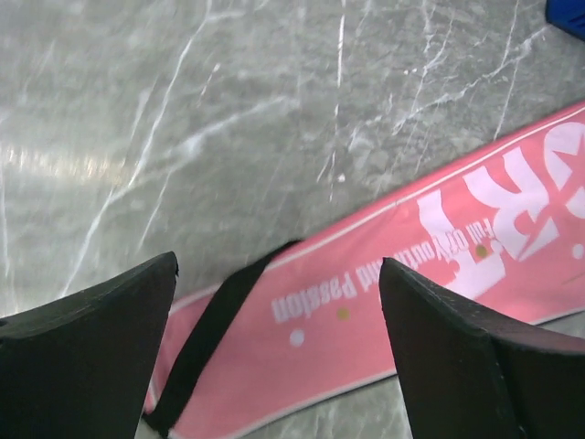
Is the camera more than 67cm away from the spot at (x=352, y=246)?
no
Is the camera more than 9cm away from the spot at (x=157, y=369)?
yes
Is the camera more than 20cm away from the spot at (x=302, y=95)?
yes
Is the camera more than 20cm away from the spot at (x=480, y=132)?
yes
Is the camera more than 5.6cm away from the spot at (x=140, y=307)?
yes
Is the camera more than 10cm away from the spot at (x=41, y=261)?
yes
